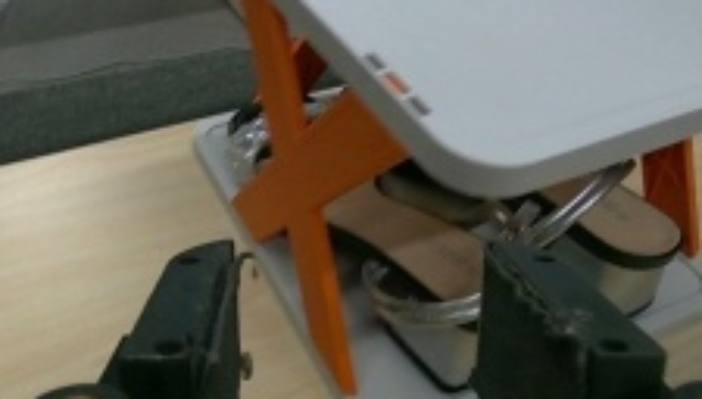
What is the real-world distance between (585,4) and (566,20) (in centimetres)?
1.7

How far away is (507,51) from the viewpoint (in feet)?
0.80

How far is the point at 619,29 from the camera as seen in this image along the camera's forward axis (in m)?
0.27

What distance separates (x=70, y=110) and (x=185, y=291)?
1516 millimetres

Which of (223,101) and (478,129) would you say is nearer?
(478,129)

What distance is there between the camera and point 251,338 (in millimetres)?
344

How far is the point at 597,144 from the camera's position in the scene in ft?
0.68

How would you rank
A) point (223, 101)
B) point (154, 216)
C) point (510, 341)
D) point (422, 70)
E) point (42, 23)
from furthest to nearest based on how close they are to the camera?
point (42, 23), point (223, 101), point (154, 216), point (422, 70), point (510, 341)

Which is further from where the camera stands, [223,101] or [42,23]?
[42,23]

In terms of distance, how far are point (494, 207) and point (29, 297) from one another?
24.2cm

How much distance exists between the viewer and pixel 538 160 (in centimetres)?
19.8

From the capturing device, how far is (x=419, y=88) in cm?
21.9

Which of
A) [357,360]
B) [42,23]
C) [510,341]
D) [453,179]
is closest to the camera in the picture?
[510,341]

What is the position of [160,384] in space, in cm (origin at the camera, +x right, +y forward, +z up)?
(-2.1, 7.1, -2.0)

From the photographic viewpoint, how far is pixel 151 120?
1.48 m

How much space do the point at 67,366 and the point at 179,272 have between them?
0.26m

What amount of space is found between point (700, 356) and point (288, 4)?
0.29m

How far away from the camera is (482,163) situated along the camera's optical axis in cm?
19.4

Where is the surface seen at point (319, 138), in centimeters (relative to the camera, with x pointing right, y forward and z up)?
(-1.3, 26.9, 2.4)

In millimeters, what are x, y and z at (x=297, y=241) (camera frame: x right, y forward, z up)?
(-25, 317, -20)

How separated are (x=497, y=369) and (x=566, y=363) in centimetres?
2.0

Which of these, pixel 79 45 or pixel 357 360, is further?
pixel 79 45

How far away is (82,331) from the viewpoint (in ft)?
1.09
